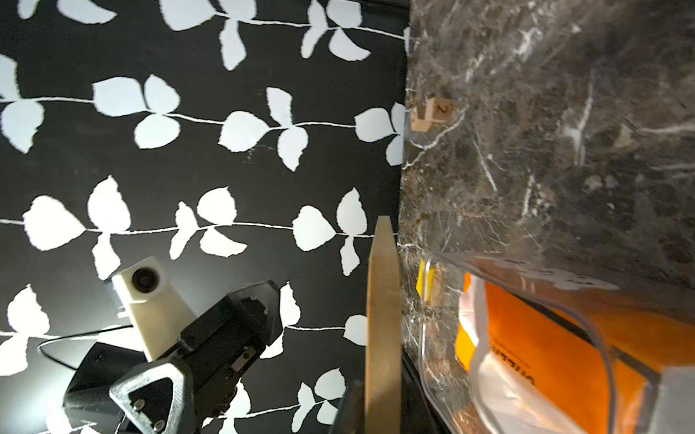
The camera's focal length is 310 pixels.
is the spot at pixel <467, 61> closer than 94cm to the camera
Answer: Yes.
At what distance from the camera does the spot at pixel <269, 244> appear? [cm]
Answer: 72.8cm.
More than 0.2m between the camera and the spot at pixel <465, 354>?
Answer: Yes.
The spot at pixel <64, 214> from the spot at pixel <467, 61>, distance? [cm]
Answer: 78.4cm.
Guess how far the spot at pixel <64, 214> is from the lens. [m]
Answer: 0.670m.
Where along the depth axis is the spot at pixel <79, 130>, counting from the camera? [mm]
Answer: 656mm.
